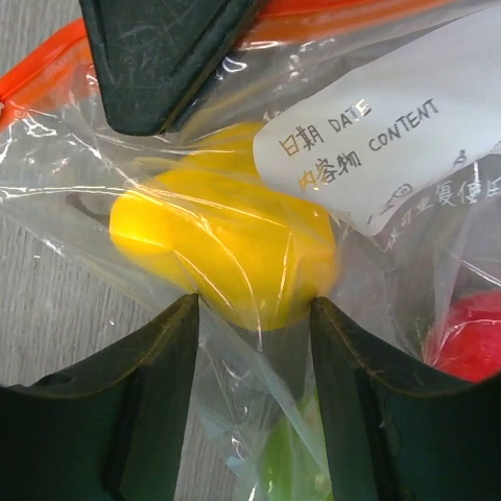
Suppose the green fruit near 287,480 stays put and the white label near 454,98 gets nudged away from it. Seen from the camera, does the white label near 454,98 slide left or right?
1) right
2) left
1)

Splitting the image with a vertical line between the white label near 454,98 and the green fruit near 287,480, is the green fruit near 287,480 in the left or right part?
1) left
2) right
1)

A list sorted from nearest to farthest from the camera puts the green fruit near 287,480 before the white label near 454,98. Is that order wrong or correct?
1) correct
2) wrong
2)

